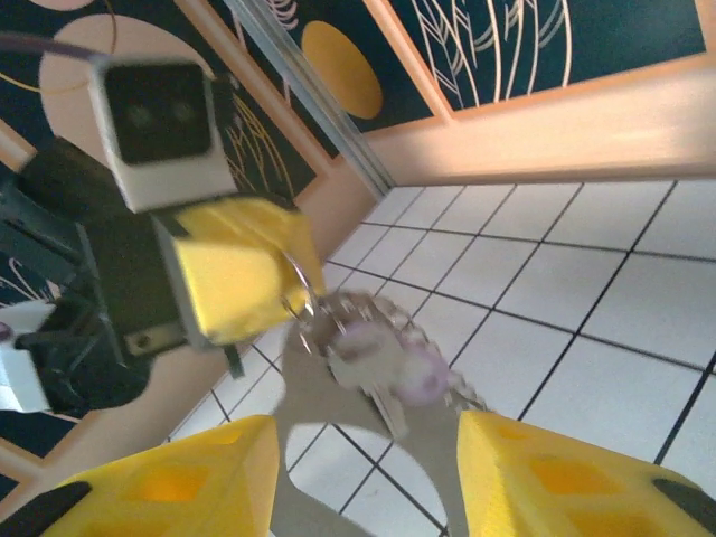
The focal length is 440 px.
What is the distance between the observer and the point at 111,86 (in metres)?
0.17

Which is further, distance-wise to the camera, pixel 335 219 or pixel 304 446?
pixel 335 219

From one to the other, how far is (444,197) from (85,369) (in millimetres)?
567

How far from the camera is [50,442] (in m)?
0.69

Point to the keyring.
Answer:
[302,300]

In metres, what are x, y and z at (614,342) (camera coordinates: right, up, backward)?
(0.213, -0.058, -0.363)

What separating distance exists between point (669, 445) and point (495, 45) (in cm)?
42.8

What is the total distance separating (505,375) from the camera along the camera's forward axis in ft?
1.34

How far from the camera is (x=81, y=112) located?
25.63 inches

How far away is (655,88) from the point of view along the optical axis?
413mm

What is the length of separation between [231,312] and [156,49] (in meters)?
0.71

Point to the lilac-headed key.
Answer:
(386, 364)

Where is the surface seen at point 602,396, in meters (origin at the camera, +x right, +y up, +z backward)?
(0.189, -0.095, -0.338)

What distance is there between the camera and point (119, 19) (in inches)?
25.91

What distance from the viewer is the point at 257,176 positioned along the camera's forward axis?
0.79m

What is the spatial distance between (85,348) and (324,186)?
639mm

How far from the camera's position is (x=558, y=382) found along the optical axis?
14.55 inches

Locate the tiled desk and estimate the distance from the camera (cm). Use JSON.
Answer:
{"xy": [627, 279], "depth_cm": 39.7}

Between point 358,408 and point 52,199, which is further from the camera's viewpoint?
point 52,199

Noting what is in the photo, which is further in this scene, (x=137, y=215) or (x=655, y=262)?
(x=655, y=262)
